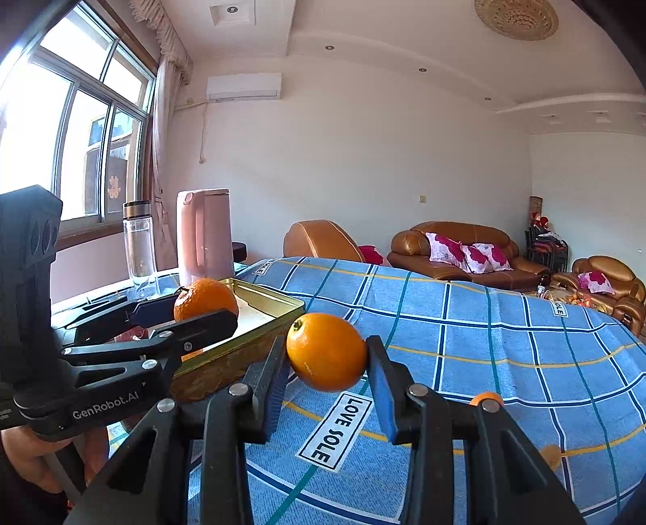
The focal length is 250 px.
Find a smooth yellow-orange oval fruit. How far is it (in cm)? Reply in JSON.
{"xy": [326, 350], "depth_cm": 9.6}
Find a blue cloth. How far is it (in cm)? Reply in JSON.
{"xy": [472, 320], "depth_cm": 34.3}
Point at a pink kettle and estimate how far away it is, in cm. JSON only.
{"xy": [205, 252], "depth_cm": 46.9}
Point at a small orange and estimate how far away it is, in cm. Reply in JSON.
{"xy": [207, 296], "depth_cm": 14.2}
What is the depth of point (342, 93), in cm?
220.2
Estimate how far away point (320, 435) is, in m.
0.183
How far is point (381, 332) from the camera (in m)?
0.361
